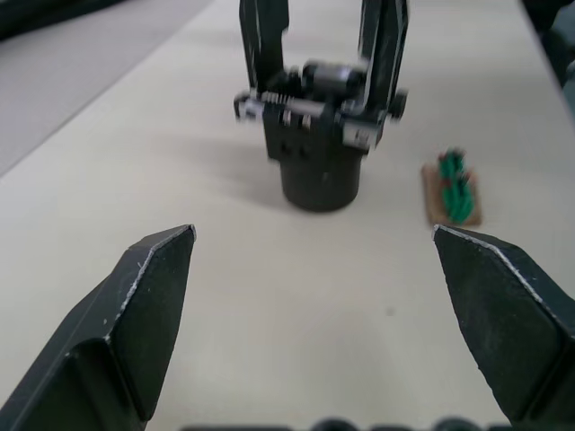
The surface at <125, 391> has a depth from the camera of 63 millimeters.
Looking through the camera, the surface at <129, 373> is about 62 millimeters away.
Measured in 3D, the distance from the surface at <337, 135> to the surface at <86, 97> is 283 millimeters.
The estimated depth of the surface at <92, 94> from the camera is 339 millimeters.
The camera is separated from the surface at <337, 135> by 161 millimeters.
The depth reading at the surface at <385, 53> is 142 millimeters.
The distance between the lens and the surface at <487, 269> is 76 millimeters.
